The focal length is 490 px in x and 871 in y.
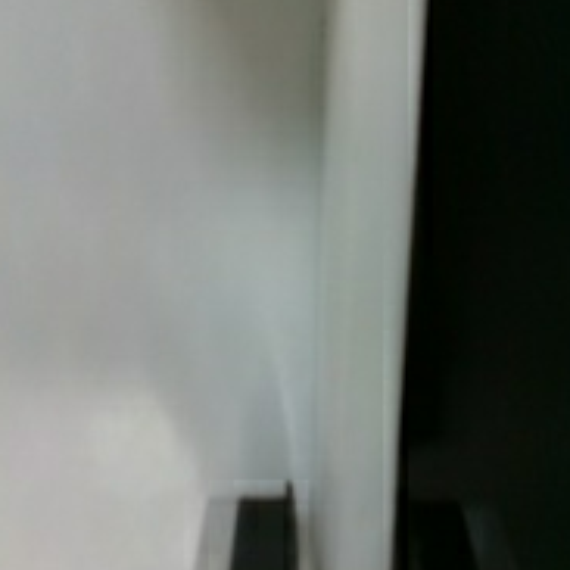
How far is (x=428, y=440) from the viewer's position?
0.092m

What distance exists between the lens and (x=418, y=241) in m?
0.084

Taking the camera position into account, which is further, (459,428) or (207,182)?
(459,428)

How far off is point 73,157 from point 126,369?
1.8 centimetres

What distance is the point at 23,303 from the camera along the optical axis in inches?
2.72

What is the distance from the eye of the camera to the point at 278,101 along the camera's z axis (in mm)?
66

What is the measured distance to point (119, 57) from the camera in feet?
0.209

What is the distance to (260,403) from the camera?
0.245ft

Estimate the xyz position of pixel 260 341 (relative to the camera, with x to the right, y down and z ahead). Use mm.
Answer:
(-4, 5, 73)

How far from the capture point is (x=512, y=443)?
9.3cm

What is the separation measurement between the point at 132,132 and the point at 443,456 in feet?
0.210

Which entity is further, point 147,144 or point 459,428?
point 459,428

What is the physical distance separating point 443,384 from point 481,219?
0.018 meters

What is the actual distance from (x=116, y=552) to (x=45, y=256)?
1.10 inches

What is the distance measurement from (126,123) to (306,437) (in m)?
0.037

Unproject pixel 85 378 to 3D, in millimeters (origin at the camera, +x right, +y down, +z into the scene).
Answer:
(-28, 7, 72)

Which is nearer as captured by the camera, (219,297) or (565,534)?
(219,297)

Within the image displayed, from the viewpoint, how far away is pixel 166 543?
3.07 inches

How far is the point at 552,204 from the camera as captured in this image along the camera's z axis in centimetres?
8.4

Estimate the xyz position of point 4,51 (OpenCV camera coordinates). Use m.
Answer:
(-0.034, -0.016, 0.063)

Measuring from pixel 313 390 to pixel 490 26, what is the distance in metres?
0.043
